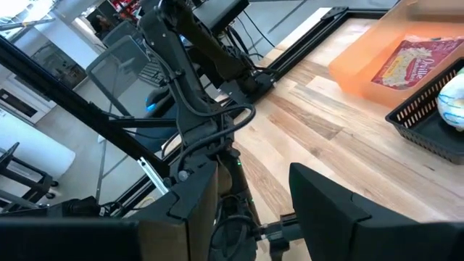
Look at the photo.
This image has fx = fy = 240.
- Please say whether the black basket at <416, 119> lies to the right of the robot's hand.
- Yes
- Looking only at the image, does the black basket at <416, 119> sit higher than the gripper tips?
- Yes
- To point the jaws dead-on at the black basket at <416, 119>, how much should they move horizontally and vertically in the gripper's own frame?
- Right: 11.6 in, down: 2.4 in
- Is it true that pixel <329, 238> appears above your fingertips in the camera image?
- No
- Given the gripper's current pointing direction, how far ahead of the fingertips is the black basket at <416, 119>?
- Approximately 10.8 in
